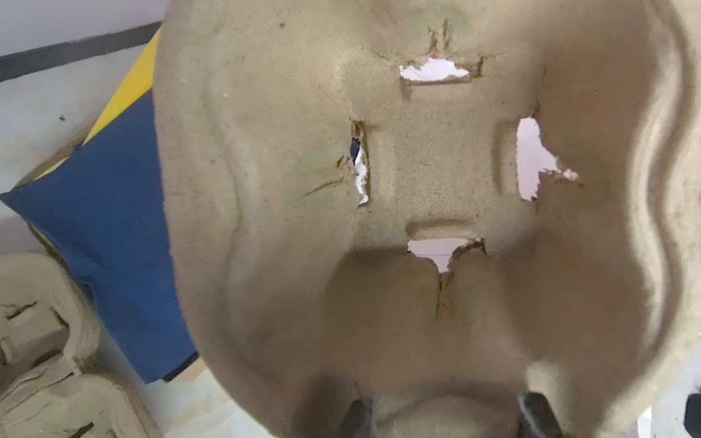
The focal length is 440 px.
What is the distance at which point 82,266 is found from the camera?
41.7 centimetres

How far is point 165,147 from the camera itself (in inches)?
3.61

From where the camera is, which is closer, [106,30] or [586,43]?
[586,43]

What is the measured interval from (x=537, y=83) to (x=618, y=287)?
0.053m

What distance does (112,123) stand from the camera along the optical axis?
445 millimetres

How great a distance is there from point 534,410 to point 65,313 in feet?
1.311

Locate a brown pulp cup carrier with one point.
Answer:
[437,84]

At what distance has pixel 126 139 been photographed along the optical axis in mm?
444

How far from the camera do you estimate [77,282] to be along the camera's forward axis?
0.415m

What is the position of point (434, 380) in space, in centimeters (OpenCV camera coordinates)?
(2.0, 3.3, 10.1)

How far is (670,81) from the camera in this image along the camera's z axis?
7.1 centimetres

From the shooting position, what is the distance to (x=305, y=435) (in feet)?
0.330

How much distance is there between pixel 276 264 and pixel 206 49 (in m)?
0.044

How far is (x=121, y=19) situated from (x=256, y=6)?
0.538m

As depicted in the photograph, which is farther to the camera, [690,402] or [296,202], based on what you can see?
[690,402]

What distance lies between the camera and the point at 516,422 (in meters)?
0.089

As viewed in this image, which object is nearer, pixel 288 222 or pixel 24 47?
pixel 288 222

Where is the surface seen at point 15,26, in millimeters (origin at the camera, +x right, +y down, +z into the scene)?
(-333, -187, 517)

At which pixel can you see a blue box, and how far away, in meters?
[108,223], 0.437 meters
